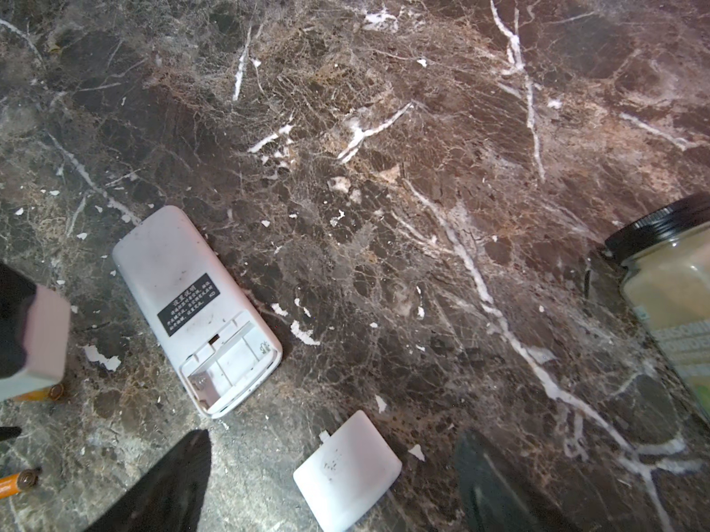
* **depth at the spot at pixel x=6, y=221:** 22.2cm
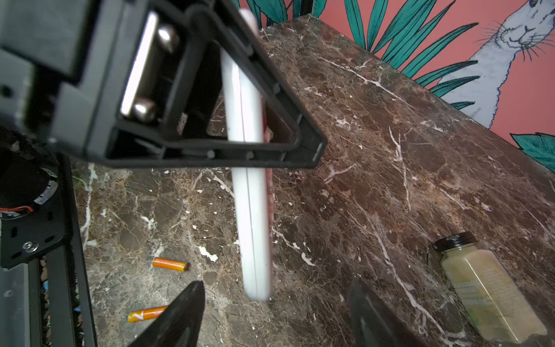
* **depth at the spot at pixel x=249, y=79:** 7.3cm
